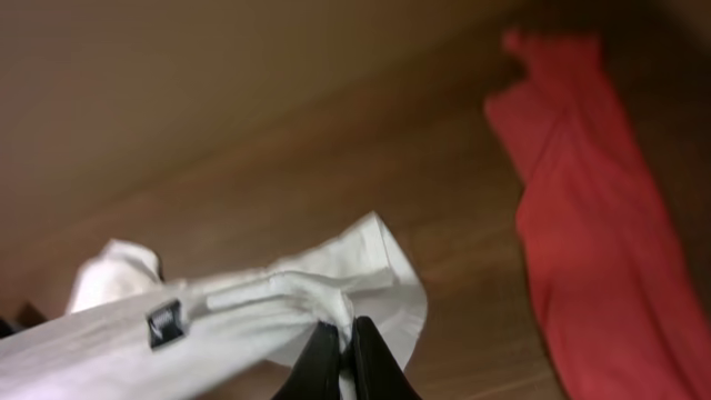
Pixel x=150, y=188 or pixel x=427, y=103: which one is farther away from the camera? Tell me briefly.
I'd go with pixel x=150, y=188.
I want to know how far pixel x=89, y=192 is from the camera. Tell me briefly.
Maybe 26.3 inches.
Of the two, pixel x=658, y=261 and pixel x=449, y=127, which is closest to the camera? Tell me briefly.
That's pixel x=658, y=261.
Let me know the depth of pixel x=666, y=277. Tell me briefly.
15.7 inches, roughly.
Could you estimate how far pixel x=93, y=246 is from the camera? Tell me briefly.
Somewhere near 26.8 inches.
What's the distance between pixel x=427, y=103 and pixel x=449, y=127? Tell me briefly.
Roughly 2.3 inches.
